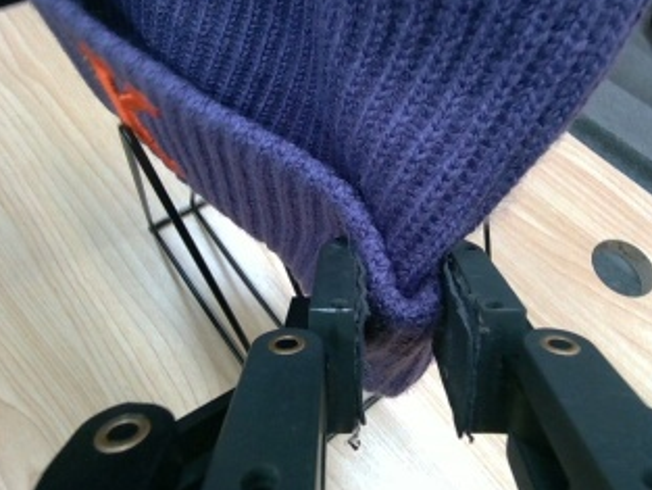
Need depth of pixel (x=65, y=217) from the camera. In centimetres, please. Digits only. 33.7
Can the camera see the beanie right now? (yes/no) yes
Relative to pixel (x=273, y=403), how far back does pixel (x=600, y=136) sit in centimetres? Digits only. 113.9
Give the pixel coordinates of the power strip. not in view
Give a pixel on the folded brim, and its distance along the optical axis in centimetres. (x=400, y=307), 8.1 centimeters
